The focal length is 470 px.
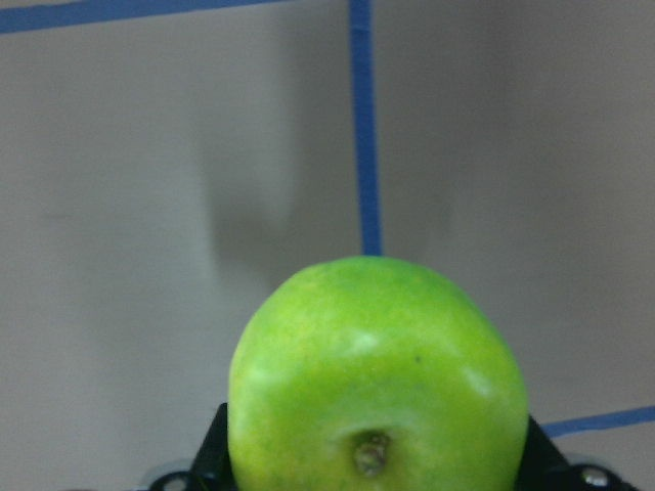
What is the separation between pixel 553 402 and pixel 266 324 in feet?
0.64

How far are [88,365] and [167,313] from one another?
48 millimetres

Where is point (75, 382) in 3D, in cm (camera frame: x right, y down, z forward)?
(-12.7, 6.8, 23.4)

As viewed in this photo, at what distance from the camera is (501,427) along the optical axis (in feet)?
0.43

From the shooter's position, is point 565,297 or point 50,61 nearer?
point 50,61

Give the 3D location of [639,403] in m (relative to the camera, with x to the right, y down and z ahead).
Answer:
(0.175, 0.091, 0.268)

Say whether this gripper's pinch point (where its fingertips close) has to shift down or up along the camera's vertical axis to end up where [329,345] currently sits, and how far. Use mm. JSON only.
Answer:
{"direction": "up", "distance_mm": 30}

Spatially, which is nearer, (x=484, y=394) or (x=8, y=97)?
(x=484, y=394)

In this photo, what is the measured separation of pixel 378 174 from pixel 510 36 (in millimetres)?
87

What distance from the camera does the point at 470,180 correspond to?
0.23 meters

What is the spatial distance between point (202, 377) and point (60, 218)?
102 millimetres

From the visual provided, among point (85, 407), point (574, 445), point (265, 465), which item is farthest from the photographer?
point (574, 445)

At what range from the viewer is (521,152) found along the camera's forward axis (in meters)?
0.23

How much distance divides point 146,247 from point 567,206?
208 millimetres

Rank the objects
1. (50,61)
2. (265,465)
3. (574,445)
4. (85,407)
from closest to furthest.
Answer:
1. (265,465)
2. (50,61)
3. (85,407)
4. (574,445)

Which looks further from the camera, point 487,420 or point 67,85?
point 67,85

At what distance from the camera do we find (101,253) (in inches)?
8.74

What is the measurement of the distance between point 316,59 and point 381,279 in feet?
0.38

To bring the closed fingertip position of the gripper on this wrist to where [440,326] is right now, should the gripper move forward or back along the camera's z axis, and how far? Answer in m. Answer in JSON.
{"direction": "back", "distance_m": 0.020}

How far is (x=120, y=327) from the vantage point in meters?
0.23

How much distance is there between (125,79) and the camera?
0.21m

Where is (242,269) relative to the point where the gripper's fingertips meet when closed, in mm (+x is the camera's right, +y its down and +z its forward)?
(-56, -46, 70)

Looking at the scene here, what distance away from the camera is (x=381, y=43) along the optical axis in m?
0.21

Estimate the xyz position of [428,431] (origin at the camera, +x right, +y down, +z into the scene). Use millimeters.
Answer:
(27, 52, 132)

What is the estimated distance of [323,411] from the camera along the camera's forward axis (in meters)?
0.13

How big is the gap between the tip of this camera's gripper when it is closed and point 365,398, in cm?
3.4

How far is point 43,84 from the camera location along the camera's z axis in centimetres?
20.4
